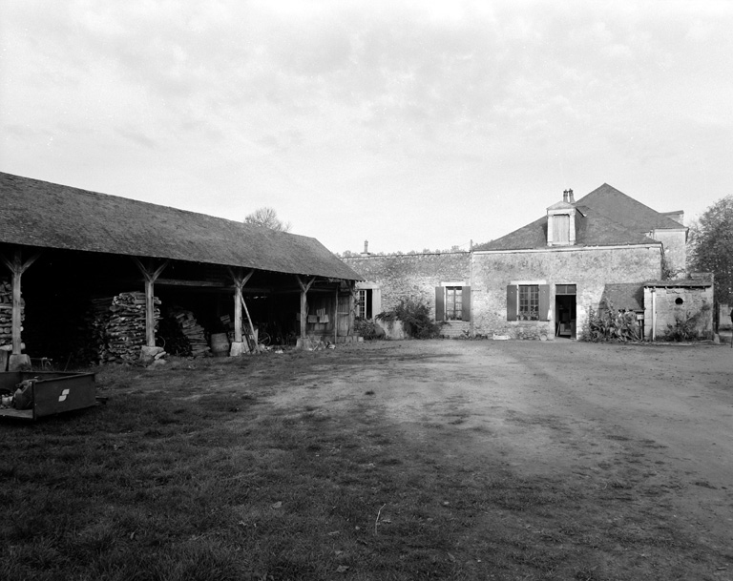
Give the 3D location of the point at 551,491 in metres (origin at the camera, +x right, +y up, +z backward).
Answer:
(1.36, -1.49, -3.68)

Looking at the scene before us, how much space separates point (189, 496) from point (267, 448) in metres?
1.22

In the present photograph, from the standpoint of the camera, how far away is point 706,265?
105ft

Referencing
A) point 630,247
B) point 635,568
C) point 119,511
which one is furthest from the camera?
point 630,247

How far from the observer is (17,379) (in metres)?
6.20

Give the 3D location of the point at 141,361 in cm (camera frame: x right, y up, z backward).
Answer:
(-488, -153, -1082)

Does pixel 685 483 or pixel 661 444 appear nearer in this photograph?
pixel 685 483

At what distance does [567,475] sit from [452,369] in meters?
6.48

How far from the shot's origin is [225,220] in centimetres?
1588

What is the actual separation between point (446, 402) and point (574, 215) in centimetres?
1610

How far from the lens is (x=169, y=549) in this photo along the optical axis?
277 centimetres

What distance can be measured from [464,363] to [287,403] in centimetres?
598

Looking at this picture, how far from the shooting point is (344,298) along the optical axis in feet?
63.1

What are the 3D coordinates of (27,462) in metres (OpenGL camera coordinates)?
(-2.78, -1.41, -4.07)

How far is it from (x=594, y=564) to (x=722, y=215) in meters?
38.1

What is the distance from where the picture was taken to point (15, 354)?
29.9 feet

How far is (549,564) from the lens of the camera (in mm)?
2660

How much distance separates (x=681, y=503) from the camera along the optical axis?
348 cm

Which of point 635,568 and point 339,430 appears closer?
point 635,568

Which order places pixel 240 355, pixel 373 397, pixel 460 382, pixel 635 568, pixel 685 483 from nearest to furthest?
pixel 635 568
pixel 685 483
pixel 373 397
pixel 460 382
pixel 240 355

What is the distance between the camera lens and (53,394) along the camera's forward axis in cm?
538

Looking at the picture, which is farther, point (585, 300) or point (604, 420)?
point (585, 300)

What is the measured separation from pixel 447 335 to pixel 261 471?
59.1 feet
